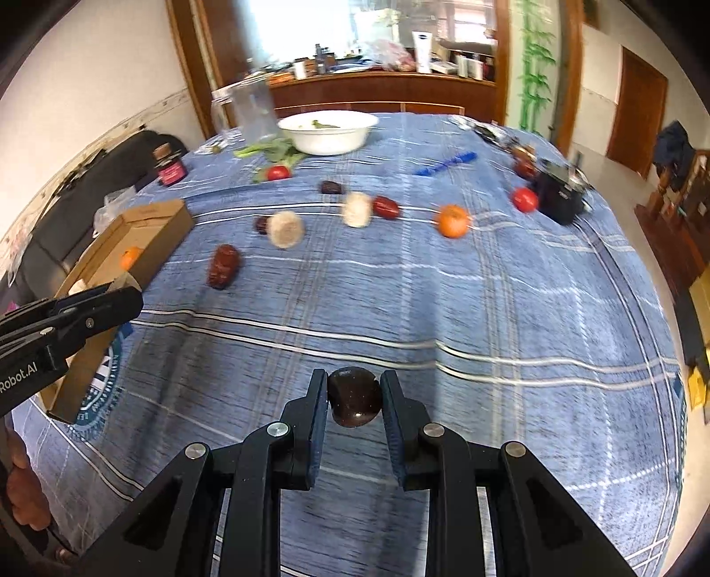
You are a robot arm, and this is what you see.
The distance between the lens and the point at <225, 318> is 8.2 in.
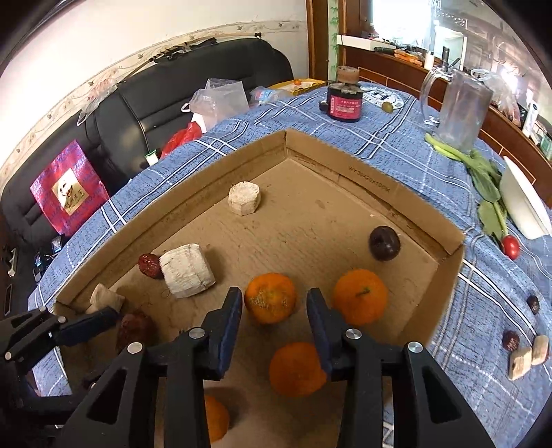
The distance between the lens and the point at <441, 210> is 6.4 in.
